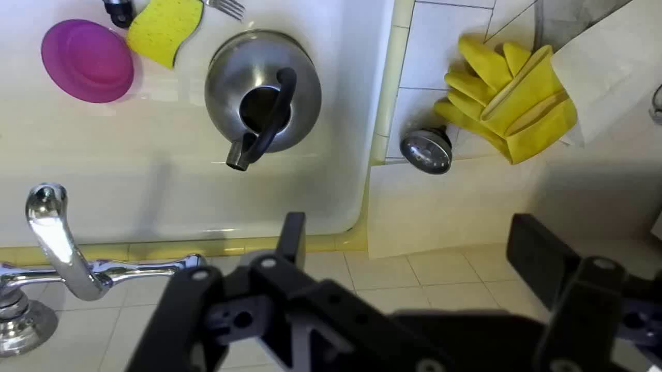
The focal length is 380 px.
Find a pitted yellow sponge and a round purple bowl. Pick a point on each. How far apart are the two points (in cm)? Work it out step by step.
Pitted yellow sponge: pixel (163, 31), depth ≈ 57.7 cm
Round purple bowl: pixel (88, 62), depth ≈ 59.7 cm
Difference in the image plane ≈ 13.3 cm
Depth difference = 59.7 − 57.7 = 2.0 cm
Straight-line distance = √(difference in the image plane² + depth difference²) = √(13.3² + 2.0²) = 13.4 cm
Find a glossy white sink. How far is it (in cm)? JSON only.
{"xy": [331, 181], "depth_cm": 70.6}
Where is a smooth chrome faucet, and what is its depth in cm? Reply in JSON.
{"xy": [57, 247], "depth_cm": 34.7}
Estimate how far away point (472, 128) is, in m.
0.544
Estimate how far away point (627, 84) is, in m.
0.504
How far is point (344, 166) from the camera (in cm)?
67.3
